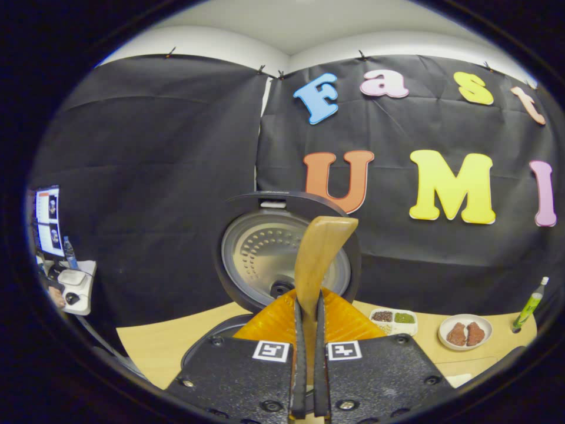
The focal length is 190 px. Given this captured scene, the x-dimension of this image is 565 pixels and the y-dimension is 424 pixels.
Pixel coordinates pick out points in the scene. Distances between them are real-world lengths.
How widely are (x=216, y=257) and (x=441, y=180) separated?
726 mm

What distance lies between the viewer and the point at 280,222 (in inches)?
8.48

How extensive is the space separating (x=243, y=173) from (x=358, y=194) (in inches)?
22.13

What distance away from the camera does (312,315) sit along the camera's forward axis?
0.103m

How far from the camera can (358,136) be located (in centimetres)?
69.2

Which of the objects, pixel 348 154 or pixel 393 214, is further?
pixel 348 154

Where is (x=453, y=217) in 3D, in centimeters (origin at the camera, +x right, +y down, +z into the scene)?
(58.5, 1.6, 45.7)

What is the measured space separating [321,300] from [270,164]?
89.7 centimetres

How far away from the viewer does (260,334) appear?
75 mm

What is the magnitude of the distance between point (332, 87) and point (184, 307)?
58.20 inches

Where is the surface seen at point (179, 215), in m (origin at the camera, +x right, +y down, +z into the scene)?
(-0.473, 0.017, 0.774)

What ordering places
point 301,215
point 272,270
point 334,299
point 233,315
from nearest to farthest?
point 334,299 → point 301,215 → point 272,270 → point 233,315

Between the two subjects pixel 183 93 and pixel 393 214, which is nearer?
pixel 393 214

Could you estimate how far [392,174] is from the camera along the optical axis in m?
0.608

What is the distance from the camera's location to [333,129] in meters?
0.757

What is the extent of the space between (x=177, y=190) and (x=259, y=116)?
635mm

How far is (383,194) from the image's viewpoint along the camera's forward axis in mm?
626

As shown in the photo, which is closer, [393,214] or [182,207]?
[393,214]

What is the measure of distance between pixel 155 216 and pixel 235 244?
68.4cm

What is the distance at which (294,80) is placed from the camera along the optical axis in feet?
2.907

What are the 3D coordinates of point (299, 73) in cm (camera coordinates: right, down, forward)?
(6.6, -96.5, 87.0)

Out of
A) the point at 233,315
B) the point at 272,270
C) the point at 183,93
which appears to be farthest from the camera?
the point at 183,93

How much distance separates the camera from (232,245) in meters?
0.255
